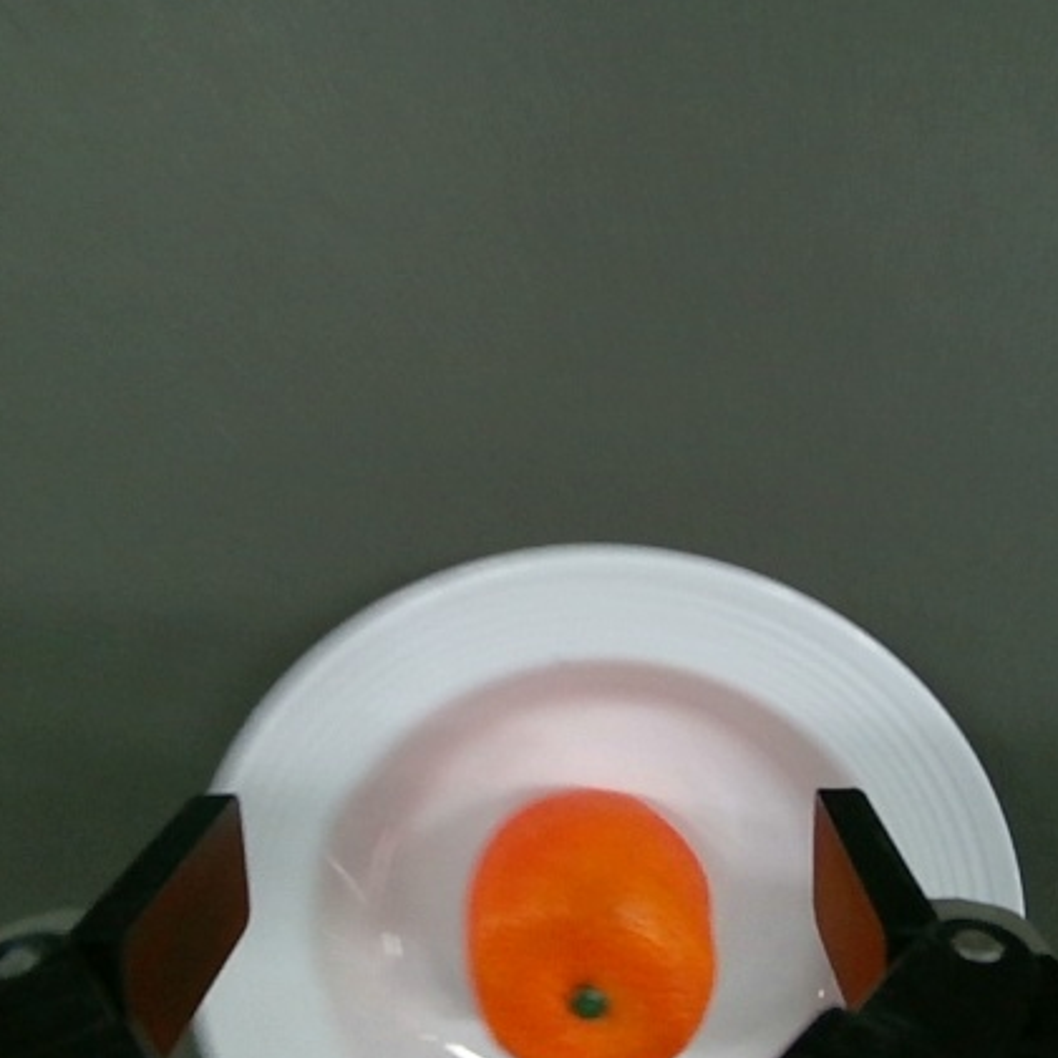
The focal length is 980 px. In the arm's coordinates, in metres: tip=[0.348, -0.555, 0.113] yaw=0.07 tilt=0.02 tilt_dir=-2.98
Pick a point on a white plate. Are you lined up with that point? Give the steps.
White plate: at (673, 678)
Going straight down, the gripper lands at: (562, 689)
Error right in the picture ~ 0.029 m
Error up in the picture ~ 0.004 m
Picture right, in the arm's axes = (cos(yaw), sin(yaw)) = (cos(0.07), sin(0.07)) = (0.998, 0.070)
Picture up, in the arm's axes = (-sin(yaw), cos(yaw)) = (-0.070, 0.998)
Move = error right * picture right + error up * picture up = 0.029 * (0.998, 0.070) + 0.004 * (-0.070, 0.998) = (0.029, 0.006) m
Goal = tip + move = (0.348, -0.555) + (0.029, 0.006) = (0.377, -0.549) m
Distance to move = sqrt(0.029**2 + 0.006**2) = 0.030 m
Lined up (within 0.02 m)? 0.030 >= 0.02, so no
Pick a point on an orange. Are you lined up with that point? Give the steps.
Orange: at (590, 893)
Going straight down, the gripper lands at: (562, 689)
Error right in the picture ~ 0.007 m
Error up in the picture ~ -0.043 m
Picture right, in the arm's axes = (cos(yaw), sin(yaw)) = (cos(0.07), sin(0.07)) = (0.998, 0.070)
Picture up, in the arm's axes = (-sin(yaw), cos(yaw)) = (-0.070, 0.998)
Move = error right * picture right + error up * picture up = 0.007 * (0.998, 0.070) + (-0.043) * (-0.070, 0.998) = (0.010, -0.042) m
Goal = tip + move = (0.348, -0.555) + (0.010, -0.042) = (0.358, -0.597) m
Distance to move = sqrt(0.010**2 + (-0.042)**2) = 0.043 m
Lined up (within 0.02 m)? 0.043 >= 0.02, so no
